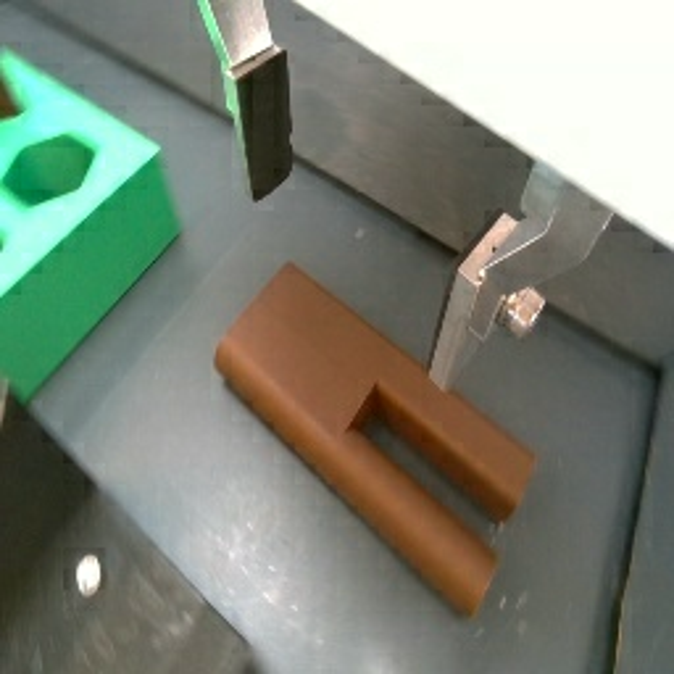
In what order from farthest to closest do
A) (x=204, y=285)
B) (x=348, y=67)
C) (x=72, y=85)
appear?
(x=72, y=85)
(x=348, y=67)
(x=204, y=285)

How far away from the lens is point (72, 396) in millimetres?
225

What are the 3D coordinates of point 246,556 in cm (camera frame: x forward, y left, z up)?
(18.9, 3.8, -7.6)

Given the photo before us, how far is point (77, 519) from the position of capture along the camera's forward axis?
188 millimetres

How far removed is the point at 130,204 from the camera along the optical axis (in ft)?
0.781

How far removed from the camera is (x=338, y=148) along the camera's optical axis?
0.962 feet

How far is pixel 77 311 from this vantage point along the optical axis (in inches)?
9.12

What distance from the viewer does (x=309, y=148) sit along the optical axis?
0.303m

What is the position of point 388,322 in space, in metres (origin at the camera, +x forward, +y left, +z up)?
(0.249, -0.036, 0.007)

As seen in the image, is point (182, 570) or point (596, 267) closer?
point (182, 570)

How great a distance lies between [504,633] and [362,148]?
0.753 ft

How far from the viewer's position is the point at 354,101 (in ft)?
0.934

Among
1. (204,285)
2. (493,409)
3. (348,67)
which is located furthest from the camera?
(348,67)

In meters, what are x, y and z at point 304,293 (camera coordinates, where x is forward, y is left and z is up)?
(0.228, 0.014, 0.018)

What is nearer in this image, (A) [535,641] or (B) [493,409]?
(A) [535,641]

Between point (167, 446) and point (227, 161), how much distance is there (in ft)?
0.584

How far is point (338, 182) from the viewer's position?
12.01 inches

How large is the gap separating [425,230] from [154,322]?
0.583ft

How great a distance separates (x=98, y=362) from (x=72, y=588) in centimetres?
9.5

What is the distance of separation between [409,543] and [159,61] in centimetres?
36.0

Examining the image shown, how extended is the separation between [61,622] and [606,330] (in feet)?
0.961

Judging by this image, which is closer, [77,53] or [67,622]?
[67,622]

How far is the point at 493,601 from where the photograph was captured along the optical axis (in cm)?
18.1
